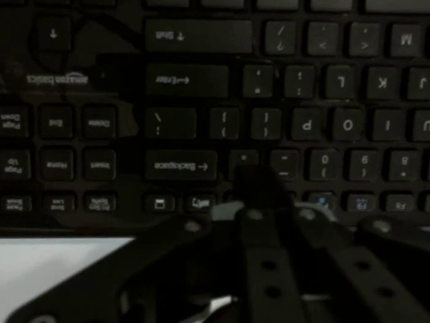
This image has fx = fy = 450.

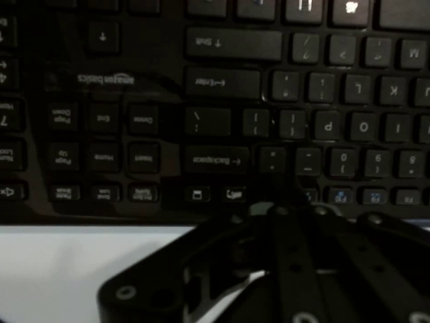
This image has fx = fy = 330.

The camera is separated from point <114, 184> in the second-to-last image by 20.3 cm.
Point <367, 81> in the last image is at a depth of 16.7 cm.
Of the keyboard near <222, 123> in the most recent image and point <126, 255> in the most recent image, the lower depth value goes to the keyboard near <222, 123> in the most recent image.
